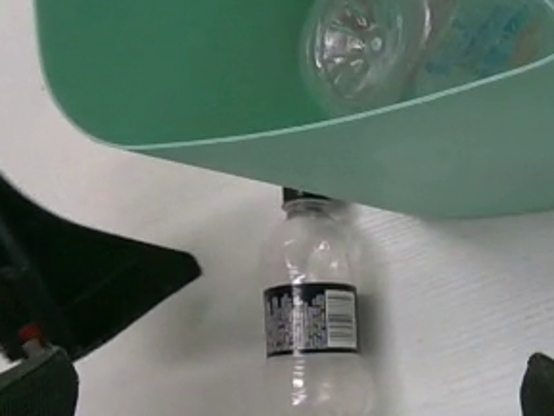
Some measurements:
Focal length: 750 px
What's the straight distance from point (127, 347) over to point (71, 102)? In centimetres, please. 33.6 cm
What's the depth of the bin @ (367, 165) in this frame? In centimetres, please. 25.9 cm
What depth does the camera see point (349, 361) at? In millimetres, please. 430 mm
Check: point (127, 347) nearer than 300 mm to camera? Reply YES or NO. NO
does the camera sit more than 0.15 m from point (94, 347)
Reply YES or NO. YES
